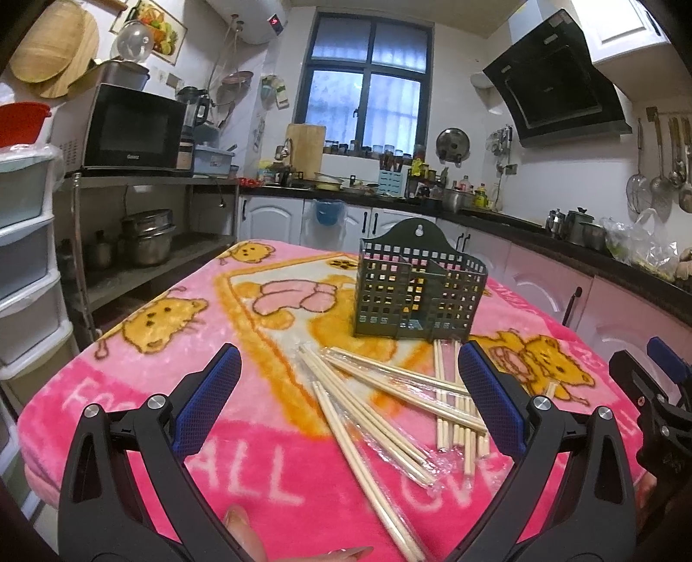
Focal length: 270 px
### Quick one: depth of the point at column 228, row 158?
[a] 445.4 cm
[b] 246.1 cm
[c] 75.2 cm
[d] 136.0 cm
d

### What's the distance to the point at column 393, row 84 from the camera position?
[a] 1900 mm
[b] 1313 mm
a

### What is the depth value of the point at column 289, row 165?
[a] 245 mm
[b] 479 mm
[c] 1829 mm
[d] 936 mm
c

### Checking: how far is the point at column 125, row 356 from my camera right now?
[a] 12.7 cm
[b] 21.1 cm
b

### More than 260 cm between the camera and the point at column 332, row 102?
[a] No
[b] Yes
a

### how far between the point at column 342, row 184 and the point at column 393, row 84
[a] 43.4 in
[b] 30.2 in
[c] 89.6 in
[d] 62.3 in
a

